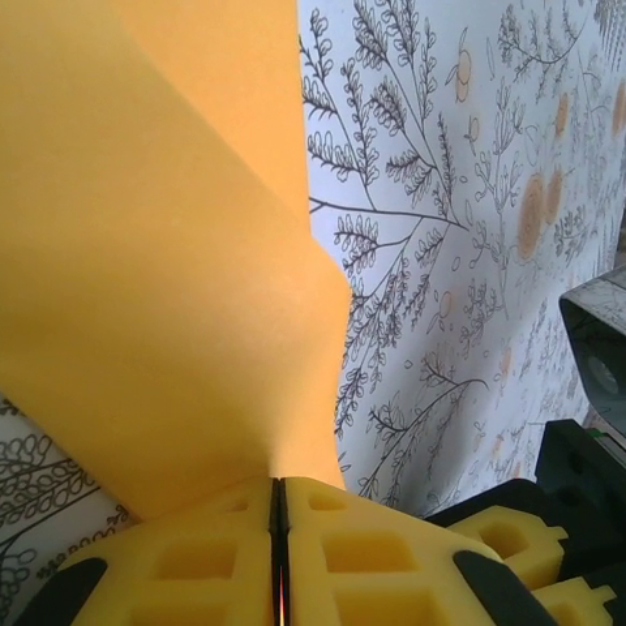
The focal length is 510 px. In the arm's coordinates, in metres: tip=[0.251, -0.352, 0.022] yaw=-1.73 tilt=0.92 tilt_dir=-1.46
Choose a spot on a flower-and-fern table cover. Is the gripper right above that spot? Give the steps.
Flower-and-fern table cover: at (471, 124)
Going straight down, the gripper lands at: (249, 486)
Offset right in the image ≈ 0.101 m
Offset up in the image ≈ 0.074 m
Image right, in the arm's axes = (cos(yaw), sin(yaw)) = (cos(-1.73), sin(-1.73)) = (-0.159, -0.987)
Image up, in the arm's axes = (-sin(yaw), cos(yaw)) = (0.987, -0.159)
Move = offset right × image right + offset up × image up = 0.101 × (-0.159, -0.987) + 0.074 × (0.987, -0.159) = (0.057, -0.111) m
Goal = tip + move = (0.251, -0.352) + (0.057, -0.111) = (0.308, -0.463) m
Distance to move = √(0.057² + (-0.111)²) = 0.125 m
Lined up (within 0.02 m)? 0.125 ≥ 0.02, so no
